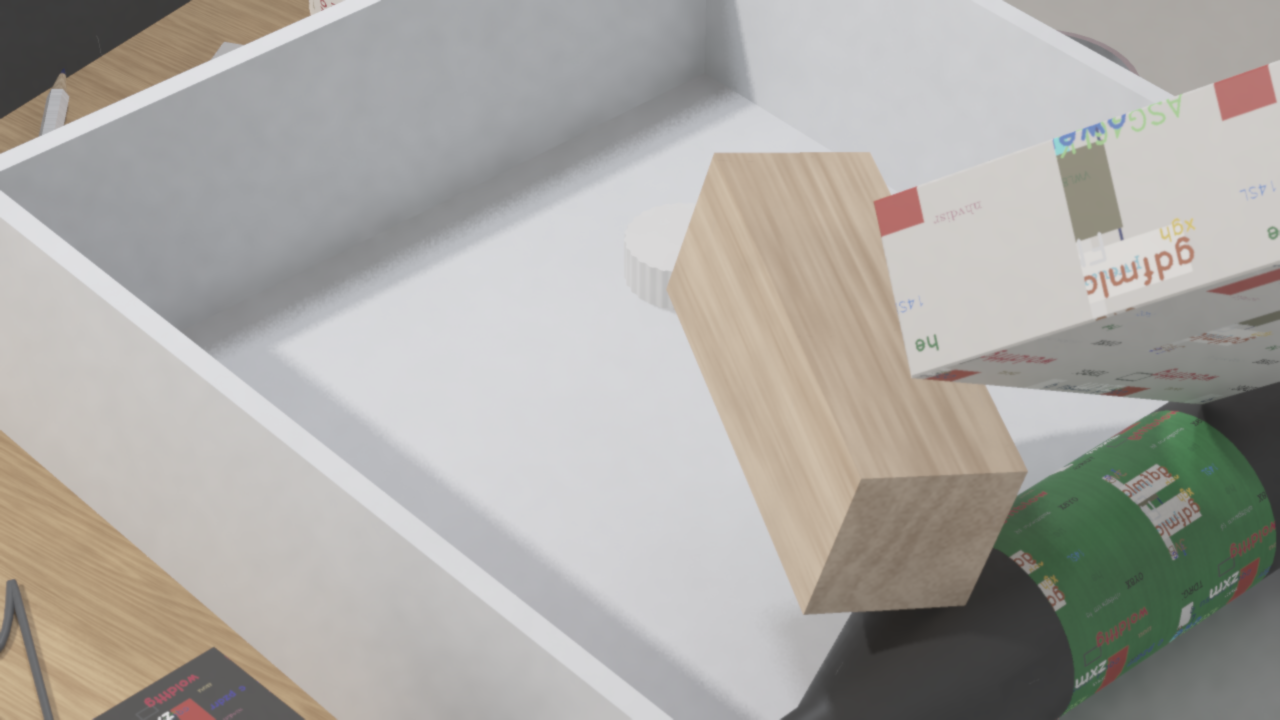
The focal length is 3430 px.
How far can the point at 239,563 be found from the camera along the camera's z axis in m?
1.275

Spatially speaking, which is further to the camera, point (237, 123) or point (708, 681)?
point (237, 123)

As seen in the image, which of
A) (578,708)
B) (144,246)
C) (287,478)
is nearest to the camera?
(578,708)

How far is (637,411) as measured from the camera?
1.404 metres

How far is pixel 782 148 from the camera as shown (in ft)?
5.096

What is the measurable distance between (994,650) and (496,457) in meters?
0.266

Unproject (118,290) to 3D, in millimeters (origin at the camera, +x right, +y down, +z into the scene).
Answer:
(-194, -26, 1274)

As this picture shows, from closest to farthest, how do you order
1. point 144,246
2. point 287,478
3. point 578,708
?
point 578,708 < point 287,478 < point 144,246

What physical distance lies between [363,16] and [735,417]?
0.987ft

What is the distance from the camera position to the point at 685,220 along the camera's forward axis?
147.6cm

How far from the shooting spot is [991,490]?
115.8cm

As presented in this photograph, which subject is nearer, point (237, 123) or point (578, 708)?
point (578, 708)

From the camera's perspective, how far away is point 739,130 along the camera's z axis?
1565 mm

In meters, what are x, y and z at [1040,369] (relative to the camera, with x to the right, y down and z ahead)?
(0.133, 0.003, 1.142)

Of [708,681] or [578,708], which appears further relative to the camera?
[708,681]

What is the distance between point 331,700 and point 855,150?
409mm

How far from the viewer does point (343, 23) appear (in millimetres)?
1424

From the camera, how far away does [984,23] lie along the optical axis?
143.4 cm

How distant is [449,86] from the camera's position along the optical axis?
1487mm

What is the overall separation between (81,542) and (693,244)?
0.912 ft

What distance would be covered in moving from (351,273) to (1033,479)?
0.313 meters

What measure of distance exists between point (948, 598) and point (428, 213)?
40.3cm

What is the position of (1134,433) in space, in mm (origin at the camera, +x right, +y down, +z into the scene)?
(185, 27, 1282)
